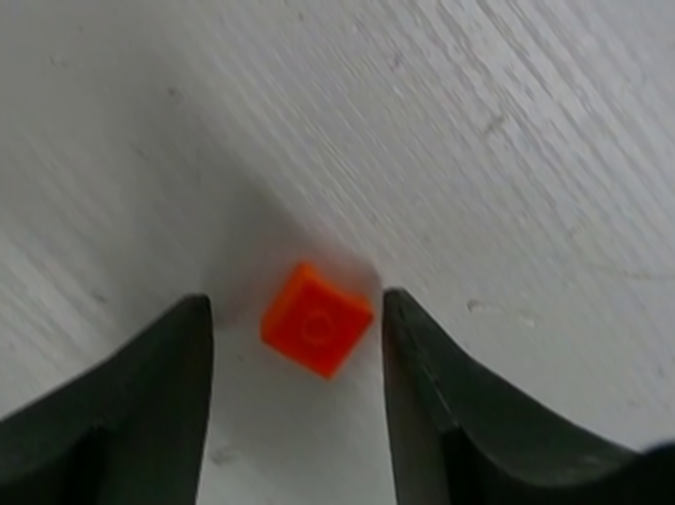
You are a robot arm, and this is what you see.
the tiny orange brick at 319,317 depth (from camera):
14.7 cm.
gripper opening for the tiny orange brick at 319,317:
1.8 cm.
